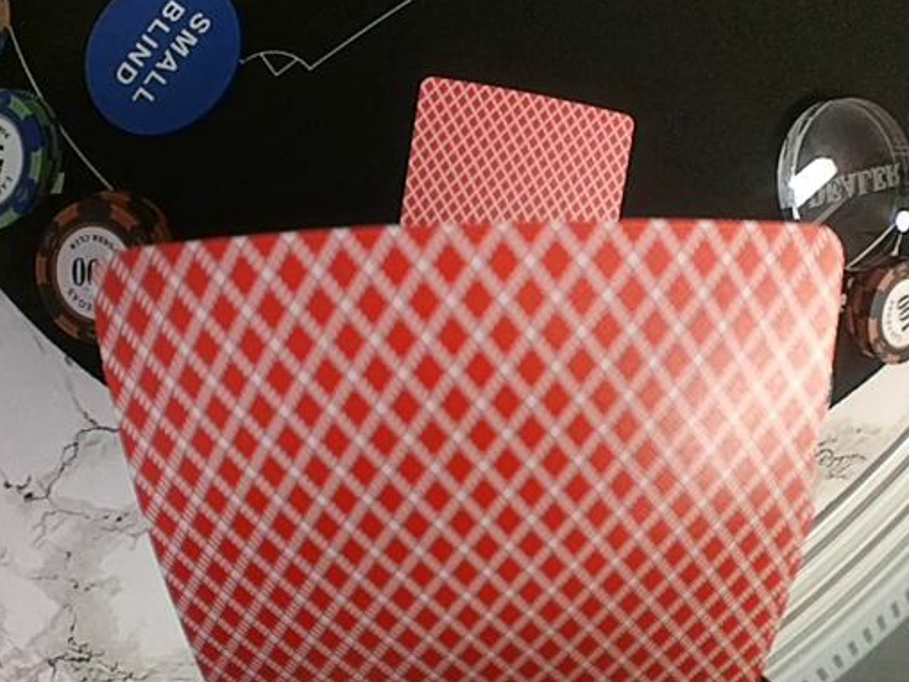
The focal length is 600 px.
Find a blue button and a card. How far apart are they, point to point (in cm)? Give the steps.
Blue button: pixel (163, 54), depth ≈ 13.8 cm
Card: pixel (501, 156), depth ≈ 16.5 cm
Difference across the image ≈ 9.9 cm
Depth difference = 16.5 − 13.8 = 2.7 cm
Total distance = √(difference across the image² + depth difference²) = √(9.9² + 2.7²) = 10.3 cm
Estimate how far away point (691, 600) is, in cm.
5.5
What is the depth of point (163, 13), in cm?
13.5
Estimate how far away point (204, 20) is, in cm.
13.8
